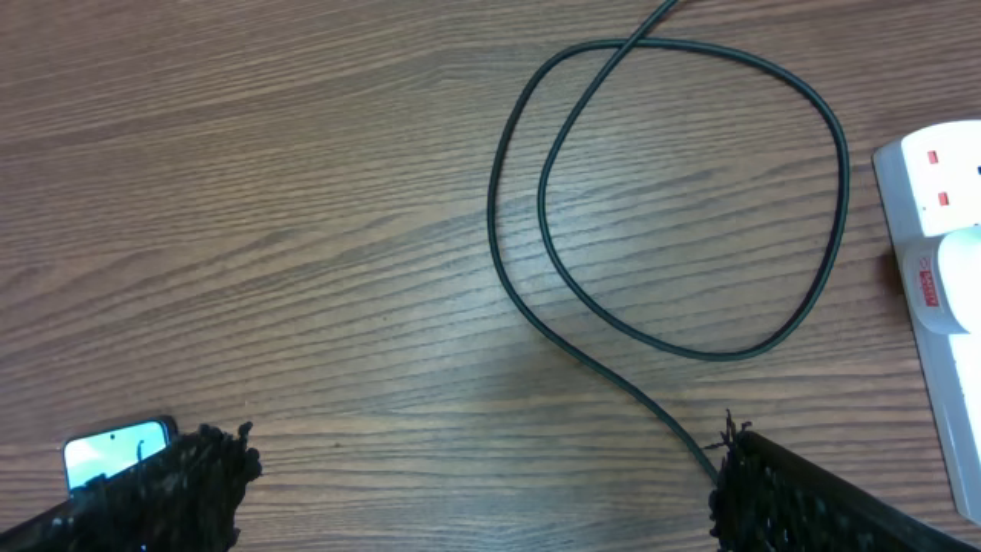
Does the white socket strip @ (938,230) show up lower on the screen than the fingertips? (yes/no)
No.

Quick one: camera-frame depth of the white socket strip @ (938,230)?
24.7 centimetres or so.

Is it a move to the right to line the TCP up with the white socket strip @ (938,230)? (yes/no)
Yes

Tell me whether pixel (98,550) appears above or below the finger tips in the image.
Pixel (98,550) appears below the finger tips in the image.

